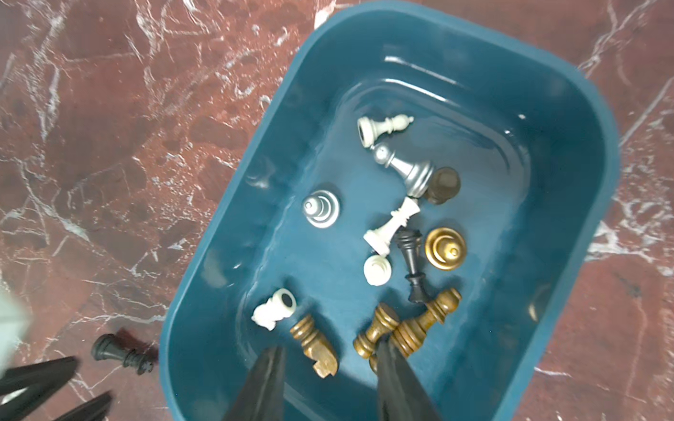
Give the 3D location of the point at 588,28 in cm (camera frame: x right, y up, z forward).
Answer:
(16.6, 11.2, 20.8)

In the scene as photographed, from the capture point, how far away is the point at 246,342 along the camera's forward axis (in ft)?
0.775

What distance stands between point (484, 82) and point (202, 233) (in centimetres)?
22.2

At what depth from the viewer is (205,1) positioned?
0.264 m

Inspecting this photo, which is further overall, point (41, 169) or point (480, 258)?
point (41, 169)

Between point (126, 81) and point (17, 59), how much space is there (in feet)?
0.458

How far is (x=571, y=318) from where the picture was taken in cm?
20.5

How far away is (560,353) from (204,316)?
0.712 feet

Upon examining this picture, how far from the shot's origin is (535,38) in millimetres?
214

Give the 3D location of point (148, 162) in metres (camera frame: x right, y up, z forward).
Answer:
(-0.160, 0.038, 0.266)

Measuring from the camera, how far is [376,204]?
8.86 inches

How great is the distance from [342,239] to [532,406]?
146 mm

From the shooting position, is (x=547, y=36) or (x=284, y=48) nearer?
(x=547, y=36)

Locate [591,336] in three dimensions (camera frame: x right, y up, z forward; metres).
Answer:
(0.150, -0.068, 0.203)

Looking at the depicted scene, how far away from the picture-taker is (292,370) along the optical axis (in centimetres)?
23.1

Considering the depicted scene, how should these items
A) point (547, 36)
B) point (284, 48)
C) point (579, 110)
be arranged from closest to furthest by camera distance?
point (579, 110) < point (547, 36) < point (284, 48)

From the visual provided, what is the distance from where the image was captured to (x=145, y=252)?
26.2cm

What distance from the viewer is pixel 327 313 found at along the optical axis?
229 mm

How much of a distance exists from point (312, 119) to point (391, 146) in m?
0.058

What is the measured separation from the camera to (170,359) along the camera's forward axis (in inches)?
7.18

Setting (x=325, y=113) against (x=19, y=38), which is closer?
(x=325, y=113)

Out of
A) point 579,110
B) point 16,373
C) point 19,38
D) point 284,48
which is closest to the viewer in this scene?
point 579,110

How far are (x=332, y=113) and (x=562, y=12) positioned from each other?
16.8 centimetres
